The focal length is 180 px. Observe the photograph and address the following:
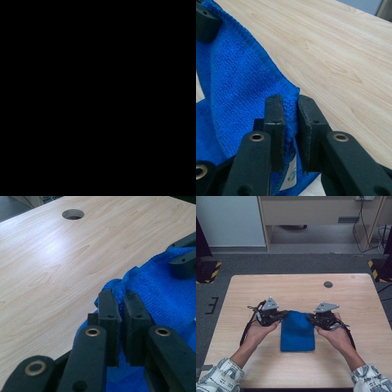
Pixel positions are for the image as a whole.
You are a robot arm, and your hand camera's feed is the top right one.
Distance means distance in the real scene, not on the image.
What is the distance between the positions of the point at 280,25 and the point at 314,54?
0.329 feet

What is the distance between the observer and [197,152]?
0.557 feet

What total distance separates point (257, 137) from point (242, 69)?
7.0cm

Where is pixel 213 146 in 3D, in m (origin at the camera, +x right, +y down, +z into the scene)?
(-0.084, 0.051, 0.175)

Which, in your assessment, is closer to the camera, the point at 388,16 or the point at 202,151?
the point at 202,151

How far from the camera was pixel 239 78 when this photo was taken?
0.377 ft

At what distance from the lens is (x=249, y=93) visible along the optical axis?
4.23 inches

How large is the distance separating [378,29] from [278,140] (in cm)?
35.3

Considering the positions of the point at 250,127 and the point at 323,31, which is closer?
the point at 250,127

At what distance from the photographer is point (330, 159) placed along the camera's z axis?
64mm

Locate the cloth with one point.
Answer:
[238, 82]

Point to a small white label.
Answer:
(289,177)

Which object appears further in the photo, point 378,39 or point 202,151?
point 378,39

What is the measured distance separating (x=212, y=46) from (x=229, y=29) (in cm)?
1.9

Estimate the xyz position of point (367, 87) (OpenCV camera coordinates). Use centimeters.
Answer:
(9.9, -1.4, 25.4)

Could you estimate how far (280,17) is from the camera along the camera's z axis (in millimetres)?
355

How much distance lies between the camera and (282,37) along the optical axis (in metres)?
0.31

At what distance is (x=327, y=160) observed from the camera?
0.224ft

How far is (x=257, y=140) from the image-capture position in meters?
0.06
